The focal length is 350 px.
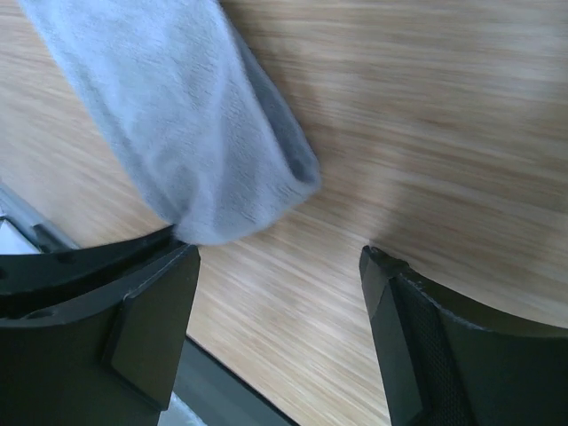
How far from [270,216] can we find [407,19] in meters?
0.09

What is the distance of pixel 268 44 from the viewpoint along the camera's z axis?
0.14 m

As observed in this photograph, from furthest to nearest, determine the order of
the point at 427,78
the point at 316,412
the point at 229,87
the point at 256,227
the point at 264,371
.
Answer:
the point at 264,371 → the point at 316,412 → the point at 256,227 → the point at 229,87 → the point at 427,78

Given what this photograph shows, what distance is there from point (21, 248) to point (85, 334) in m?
0.60

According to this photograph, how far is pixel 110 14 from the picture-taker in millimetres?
182

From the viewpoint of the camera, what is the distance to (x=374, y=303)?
0.14 meters

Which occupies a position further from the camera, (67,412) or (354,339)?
(354,339)

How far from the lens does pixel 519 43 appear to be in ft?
0.31

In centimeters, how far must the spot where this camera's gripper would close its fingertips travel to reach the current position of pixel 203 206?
5.9

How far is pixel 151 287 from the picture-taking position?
0.10 meters

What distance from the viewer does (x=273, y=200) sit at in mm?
155

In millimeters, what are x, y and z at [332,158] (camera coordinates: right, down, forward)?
(20, -23, 145)

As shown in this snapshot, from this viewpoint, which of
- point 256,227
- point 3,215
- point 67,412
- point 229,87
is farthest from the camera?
point 3,215

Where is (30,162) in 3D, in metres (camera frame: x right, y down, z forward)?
(-0.307, -0.060, 0.414)

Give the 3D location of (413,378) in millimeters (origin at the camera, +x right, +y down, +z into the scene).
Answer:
(35, 45, 93)

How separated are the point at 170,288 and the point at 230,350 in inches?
6.71

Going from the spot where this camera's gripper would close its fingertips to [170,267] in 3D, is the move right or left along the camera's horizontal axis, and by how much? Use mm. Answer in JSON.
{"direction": "left", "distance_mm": 35}

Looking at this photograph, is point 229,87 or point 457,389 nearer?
point 457,389

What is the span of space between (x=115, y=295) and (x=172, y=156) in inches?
4.56

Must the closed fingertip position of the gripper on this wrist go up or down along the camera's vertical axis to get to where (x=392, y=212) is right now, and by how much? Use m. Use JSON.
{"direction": "up", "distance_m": 0.018}

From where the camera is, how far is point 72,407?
0.07 m

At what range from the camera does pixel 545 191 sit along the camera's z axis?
102 mm

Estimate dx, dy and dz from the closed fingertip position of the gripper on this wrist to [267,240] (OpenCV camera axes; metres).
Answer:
(-0.007, -0.003, 0.041)

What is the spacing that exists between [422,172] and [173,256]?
9.5 centimetres

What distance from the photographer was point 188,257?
134 mm

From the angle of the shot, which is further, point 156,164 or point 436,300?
point 156,164

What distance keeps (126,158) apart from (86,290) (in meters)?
0.09
